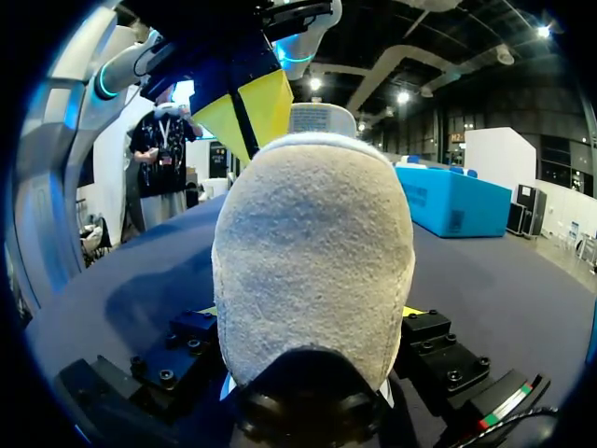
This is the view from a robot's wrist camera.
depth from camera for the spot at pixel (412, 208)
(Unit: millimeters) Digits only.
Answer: 468
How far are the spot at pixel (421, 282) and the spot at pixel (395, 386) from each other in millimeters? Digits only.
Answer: 144
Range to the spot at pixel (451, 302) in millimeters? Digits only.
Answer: 158
